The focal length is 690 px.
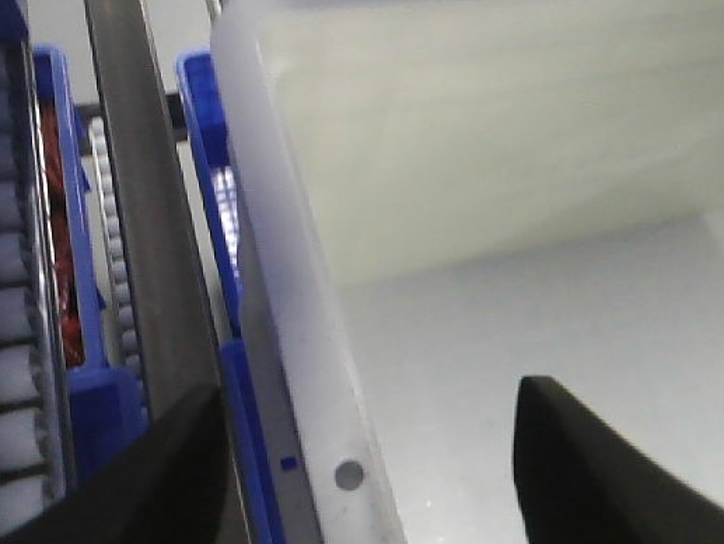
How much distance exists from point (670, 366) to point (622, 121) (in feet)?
0.548

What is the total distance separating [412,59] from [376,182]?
0.212 feet

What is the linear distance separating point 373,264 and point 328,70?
156mm

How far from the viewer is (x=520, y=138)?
11.05 inches

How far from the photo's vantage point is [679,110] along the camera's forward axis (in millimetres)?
302

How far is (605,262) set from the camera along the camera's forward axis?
420mm

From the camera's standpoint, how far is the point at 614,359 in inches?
15.40

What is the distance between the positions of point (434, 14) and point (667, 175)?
20.4 centimetres

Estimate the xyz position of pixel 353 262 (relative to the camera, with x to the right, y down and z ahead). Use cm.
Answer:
(-0.4, -0.5, 34.4)

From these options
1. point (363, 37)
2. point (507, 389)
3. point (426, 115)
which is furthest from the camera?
point (507, 389)

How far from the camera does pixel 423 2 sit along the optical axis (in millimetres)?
211

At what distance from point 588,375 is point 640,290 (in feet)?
0.224

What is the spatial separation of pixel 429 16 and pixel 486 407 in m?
0.222

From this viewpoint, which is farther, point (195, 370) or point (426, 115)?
point (195, 370)

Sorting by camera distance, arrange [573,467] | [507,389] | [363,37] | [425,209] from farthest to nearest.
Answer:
[507,389], [425,209], [363,37], [573,467]

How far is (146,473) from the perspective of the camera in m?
0.087

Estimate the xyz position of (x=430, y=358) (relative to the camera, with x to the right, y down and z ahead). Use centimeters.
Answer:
(3.7, 4.7, 37.8)

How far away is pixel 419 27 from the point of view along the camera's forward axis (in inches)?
8.40

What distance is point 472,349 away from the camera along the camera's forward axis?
38.3 cm

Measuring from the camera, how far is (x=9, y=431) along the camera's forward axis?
35.4 cm

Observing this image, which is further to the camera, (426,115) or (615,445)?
(426,115)

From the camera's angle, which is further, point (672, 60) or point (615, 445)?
point (672, 60)

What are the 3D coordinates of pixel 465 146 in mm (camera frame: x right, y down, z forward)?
(41, -50, 273)
